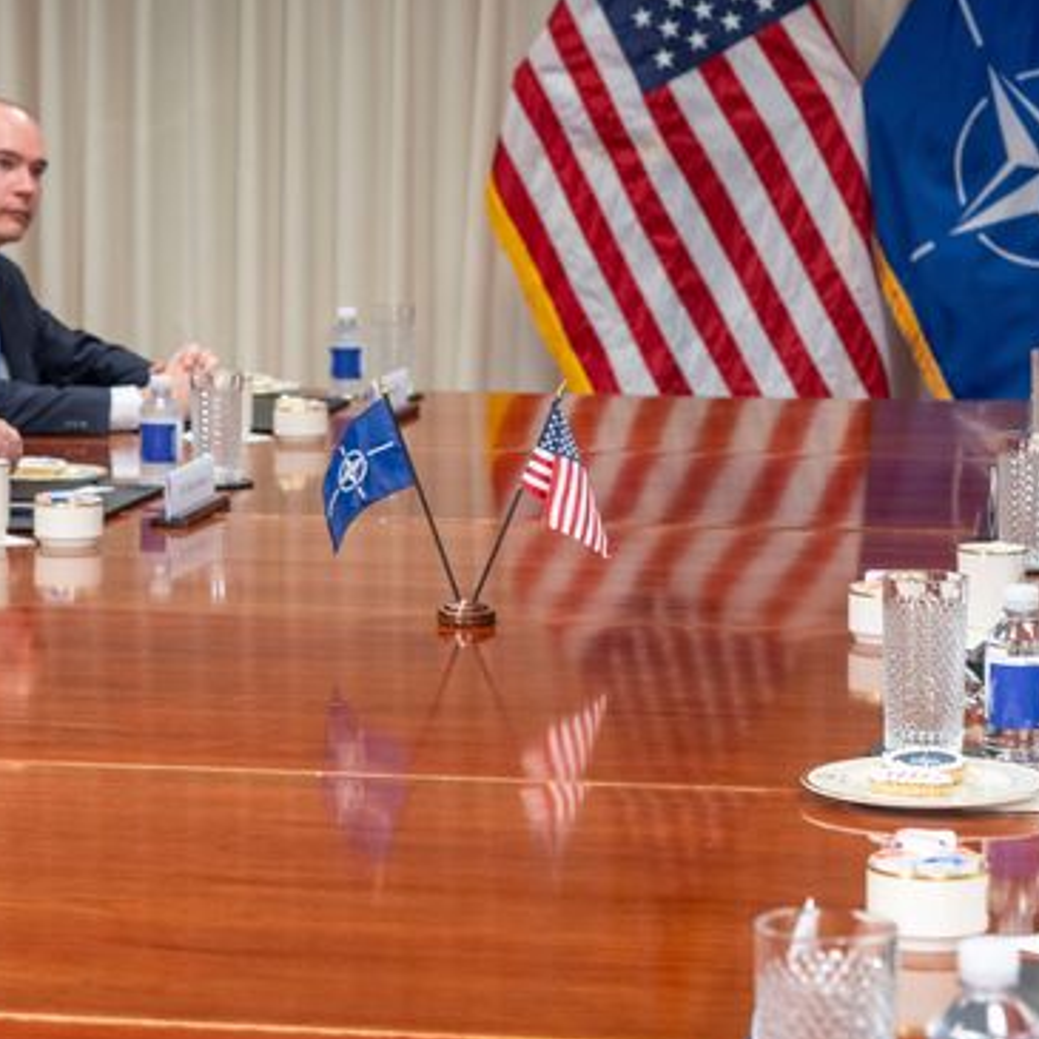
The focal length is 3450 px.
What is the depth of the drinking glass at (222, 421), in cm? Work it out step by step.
Opposite edges: (222, 366), (223, 489)
True span ≈ 19.1 cm
Span in pixels = √((223 − 222)² + (489 − 366)²) = 123 px
Distance from the camera = focal length × true span ÷ span in pixels = 3450 × 19.1 ÷ 123 = 535.7 cm
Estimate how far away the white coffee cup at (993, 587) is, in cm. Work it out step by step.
Opposite edges: (974, 541), (974, 650)
True span ≈ 12.0 cm
Span in pixels = 650 − 541 = 109 px
Distance from the camera = focal length × true span ÷ span in pixels = 3450 × 12.0 ÷ 109 = 379.8 cm
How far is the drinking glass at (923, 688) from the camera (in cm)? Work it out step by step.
Opposite edges: (923, 570), (922, 779)
True span ≈ 18.8 cm
Span in pixels = √((923 − 922)² + (779 − 570)²) = 209 px
Distance from the camera = focal length × true span ÷ span in pixels = 3450 × 18.8 ÷ 209 = 310.3 cm
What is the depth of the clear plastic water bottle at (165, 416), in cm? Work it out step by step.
Opposite edges: (164, 374), (158, 470)
True span ≈ 15.7 cm
Span in pixels = √((164 − 158)² + (470 − 374)²) = 96 px
Distance from the camera = focal length × true span ÷ span in pixels = 3450 × 15.7 ÷ 96 = 564.2 cm
